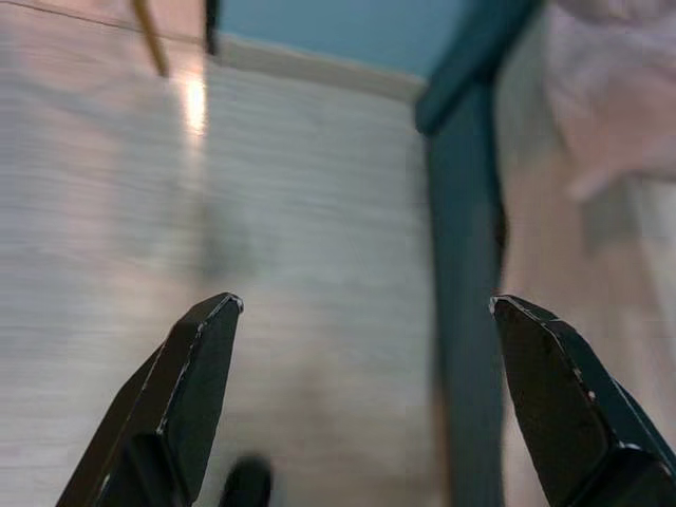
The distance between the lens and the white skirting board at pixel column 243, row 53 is 841 millimeters.
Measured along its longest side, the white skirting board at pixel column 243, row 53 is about 412 millimeters.
